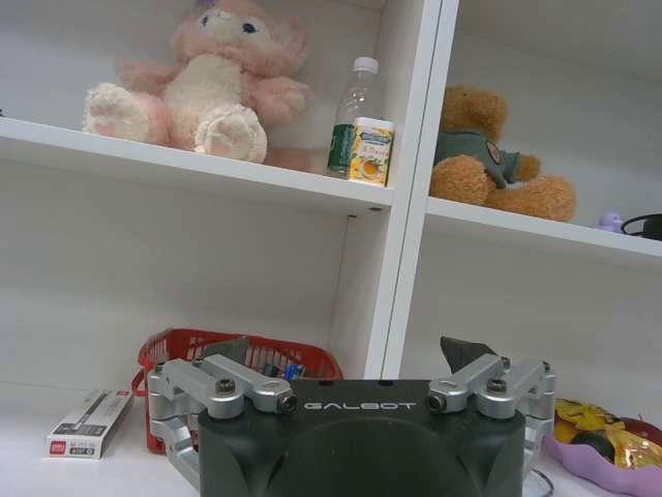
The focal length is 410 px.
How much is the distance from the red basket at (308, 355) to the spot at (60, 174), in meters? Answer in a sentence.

The direct distance between the red basket at (308, 355) and the spot at (60, 174) works out to 0.461 meters.

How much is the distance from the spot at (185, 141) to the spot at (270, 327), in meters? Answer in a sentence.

The direct distance between the spot at (185, 141) and the spot at (270, 327) works out to 0.313 meters.

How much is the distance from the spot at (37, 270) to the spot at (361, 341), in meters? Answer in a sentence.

The direct distance between the spot at (37, 270) and the spot at (361, 341) works out to 0.493 meters.

